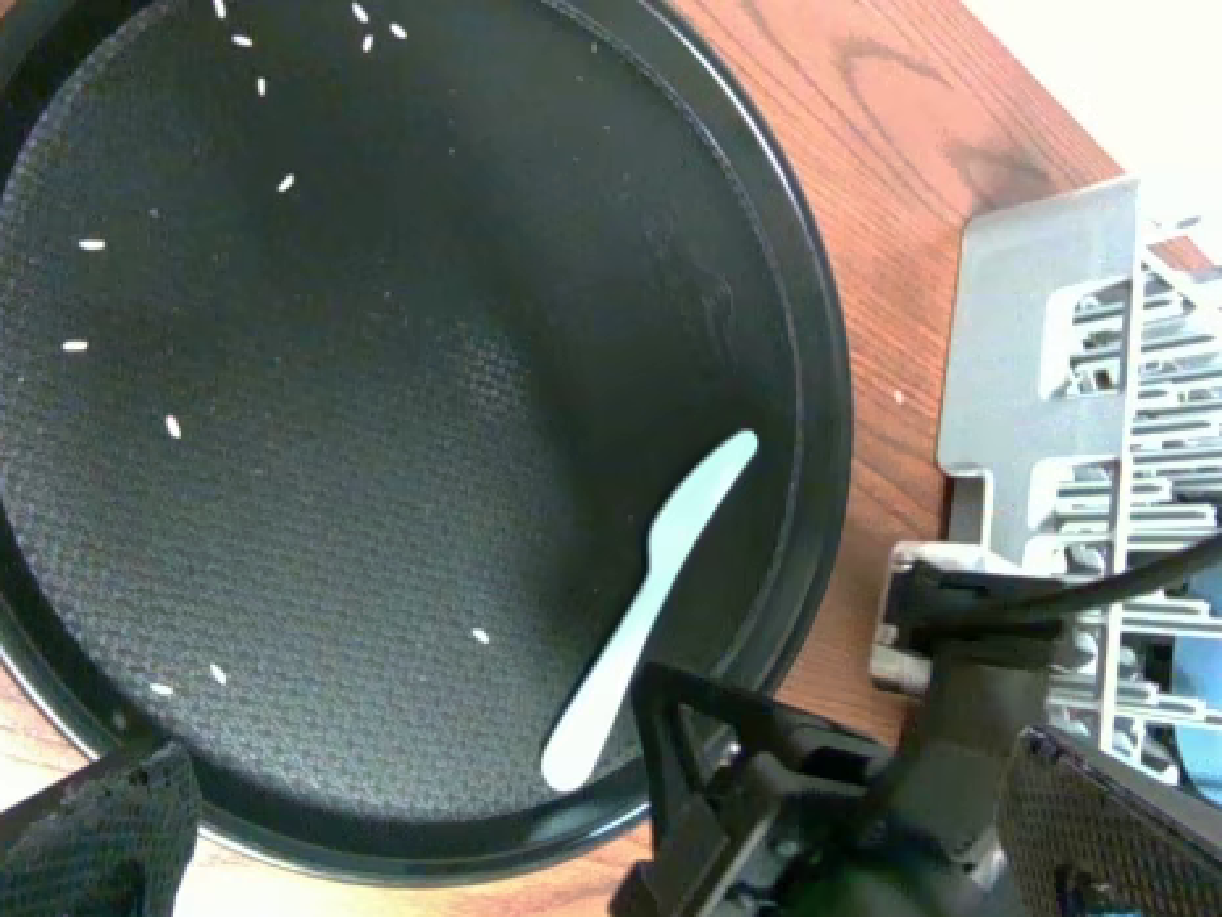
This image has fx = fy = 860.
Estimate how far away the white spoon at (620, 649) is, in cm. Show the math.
True size ≈ 16.7 cm
Opposite edges: (552, 785), (727, 440)
Size in the image = √((727 − 552)² + (785 − 440)²) = 387 px
Depth = focal length × true size ÷ size in the image = 860 × 16.7 ÷ 387 = 37.1 cm
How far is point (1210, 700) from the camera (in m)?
0.498
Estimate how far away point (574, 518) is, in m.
0.344
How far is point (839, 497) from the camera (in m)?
0.422
